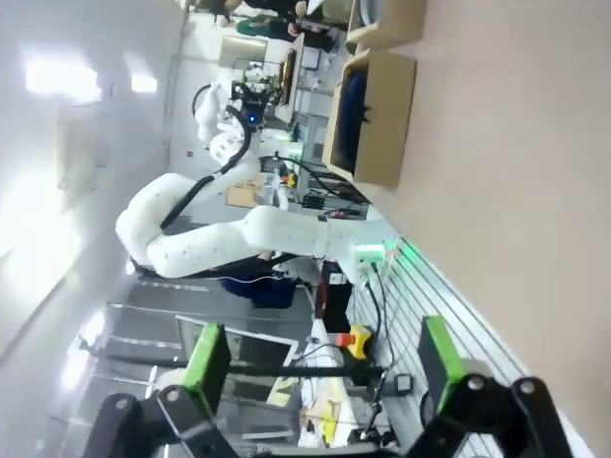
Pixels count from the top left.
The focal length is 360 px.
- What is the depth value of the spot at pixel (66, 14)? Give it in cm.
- Roughly 178.8 centimeters.
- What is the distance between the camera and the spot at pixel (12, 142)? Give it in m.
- Roughly 1.554 meters.
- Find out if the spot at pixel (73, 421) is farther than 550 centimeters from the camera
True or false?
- False.
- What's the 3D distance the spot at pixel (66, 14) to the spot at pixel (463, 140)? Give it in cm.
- Roughly 275.5 centimeters.
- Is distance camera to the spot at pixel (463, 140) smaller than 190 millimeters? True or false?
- False.
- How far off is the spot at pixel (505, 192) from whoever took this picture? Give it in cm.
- Roughly 34.7 centimeters.
